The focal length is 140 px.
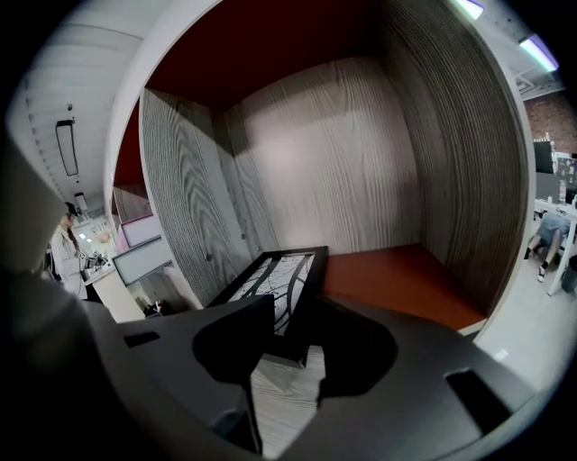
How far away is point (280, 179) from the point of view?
177mm

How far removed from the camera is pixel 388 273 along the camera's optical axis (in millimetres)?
125

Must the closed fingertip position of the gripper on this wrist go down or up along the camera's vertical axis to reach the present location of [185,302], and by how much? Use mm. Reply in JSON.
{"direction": "down", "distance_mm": 289}

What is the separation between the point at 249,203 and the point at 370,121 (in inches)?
7.72

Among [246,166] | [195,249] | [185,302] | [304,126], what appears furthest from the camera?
[185,302]

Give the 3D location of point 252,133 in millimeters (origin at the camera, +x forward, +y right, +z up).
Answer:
(166, -54, 135)

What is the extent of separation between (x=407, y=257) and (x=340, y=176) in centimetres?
12.8

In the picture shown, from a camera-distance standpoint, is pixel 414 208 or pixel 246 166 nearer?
pixel 414 208

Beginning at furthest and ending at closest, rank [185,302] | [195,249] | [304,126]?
[185,302] → [304,126] → [195,249]

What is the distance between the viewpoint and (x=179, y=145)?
10.9 centimetres

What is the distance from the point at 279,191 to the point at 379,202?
12.8cm

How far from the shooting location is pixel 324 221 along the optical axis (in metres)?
0.178

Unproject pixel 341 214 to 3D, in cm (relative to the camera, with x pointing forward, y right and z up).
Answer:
(16.7, 6.4, 1.9)

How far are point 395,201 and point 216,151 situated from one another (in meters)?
0.240

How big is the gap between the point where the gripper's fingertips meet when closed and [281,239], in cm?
10.7

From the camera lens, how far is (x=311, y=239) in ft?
0.628

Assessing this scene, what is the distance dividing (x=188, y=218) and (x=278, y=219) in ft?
0.378

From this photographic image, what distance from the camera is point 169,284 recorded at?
47.7 cm

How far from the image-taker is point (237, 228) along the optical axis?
186 mm

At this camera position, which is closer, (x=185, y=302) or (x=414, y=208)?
(x=414, y=208)

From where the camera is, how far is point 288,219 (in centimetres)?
19.2

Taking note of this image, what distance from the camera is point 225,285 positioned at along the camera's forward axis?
14.8 cm

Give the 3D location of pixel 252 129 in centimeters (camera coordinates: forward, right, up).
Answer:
(16.3, -5.4, 14.1)

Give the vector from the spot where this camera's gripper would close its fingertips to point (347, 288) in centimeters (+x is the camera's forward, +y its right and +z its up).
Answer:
(2.1, 6.5, -0.8)

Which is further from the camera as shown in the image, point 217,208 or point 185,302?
point 185,302

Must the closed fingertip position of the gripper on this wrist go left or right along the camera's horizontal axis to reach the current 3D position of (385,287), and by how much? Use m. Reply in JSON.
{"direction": "right", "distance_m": 0.098}

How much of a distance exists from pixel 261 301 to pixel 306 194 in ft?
0.439
